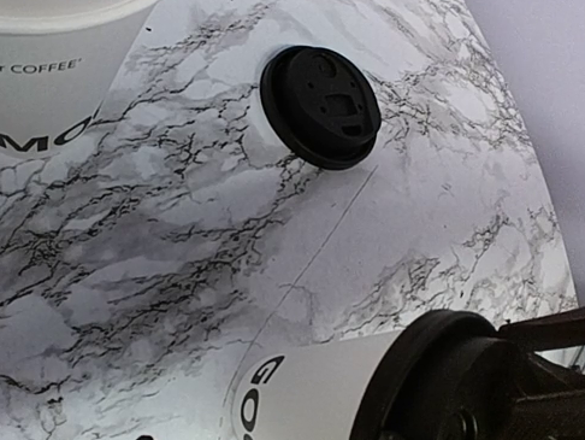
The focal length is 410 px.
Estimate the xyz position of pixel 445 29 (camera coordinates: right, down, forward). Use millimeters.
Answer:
(179, -220, 416)

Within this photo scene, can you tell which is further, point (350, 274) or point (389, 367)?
point (350, 274)

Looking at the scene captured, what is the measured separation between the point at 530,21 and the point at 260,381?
0.598 m

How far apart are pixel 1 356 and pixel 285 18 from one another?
0.273m

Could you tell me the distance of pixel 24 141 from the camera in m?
0.136

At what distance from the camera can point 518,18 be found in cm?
49.2

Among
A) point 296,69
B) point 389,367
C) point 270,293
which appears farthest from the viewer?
point 296,69

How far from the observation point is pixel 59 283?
0.155m

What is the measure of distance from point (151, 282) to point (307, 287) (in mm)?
87

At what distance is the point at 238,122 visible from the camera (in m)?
0.227

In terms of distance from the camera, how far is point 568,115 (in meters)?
0.471

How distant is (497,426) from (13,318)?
0.608 feet

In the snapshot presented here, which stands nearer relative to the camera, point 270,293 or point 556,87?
point 270,293

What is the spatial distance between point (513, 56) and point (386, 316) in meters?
0.482

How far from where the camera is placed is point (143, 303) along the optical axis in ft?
0.571

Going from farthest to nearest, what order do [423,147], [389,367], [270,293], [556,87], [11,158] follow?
[556,87], [423,147], [270,293], [11,158], [389,367]

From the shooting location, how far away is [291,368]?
5.80 inches

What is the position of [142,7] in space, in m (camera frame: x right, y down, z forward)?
(-0.036, -0.053, 0.087)

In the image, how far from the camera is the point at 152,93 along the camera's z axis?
0.201 meters

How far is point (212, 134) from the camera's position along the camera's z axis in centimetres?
21.5

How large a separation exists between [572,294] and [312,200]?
43.7 centimetres

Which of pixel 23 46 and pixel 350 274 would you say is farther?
pixel 350 274

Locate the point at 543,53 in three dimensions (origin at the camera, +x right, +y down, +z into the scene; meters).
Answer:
(0.361, -0.240, 0.478)
